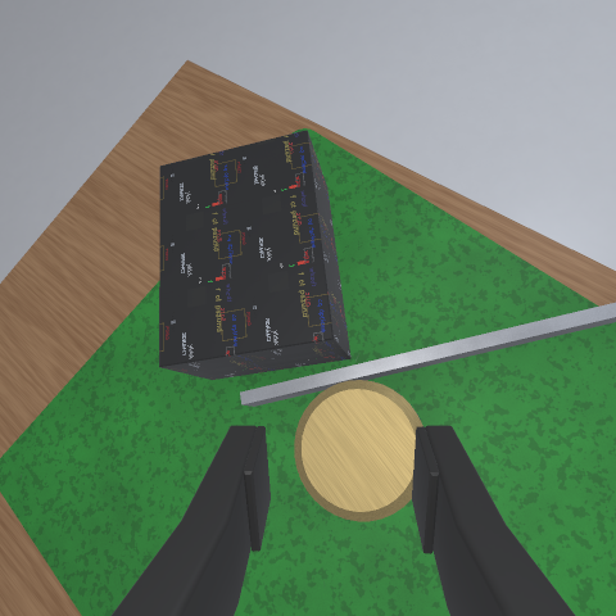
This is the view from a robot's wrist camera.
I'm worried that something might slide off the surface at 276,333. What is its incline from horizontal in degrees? Roughly 0 deg
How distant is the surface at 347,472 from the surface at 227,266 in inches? Roughly 6 in
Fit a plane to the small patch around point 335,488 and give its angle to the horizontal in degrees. Roughly 0 deg
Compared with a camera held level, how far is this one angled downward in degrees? Roughly 69 deg
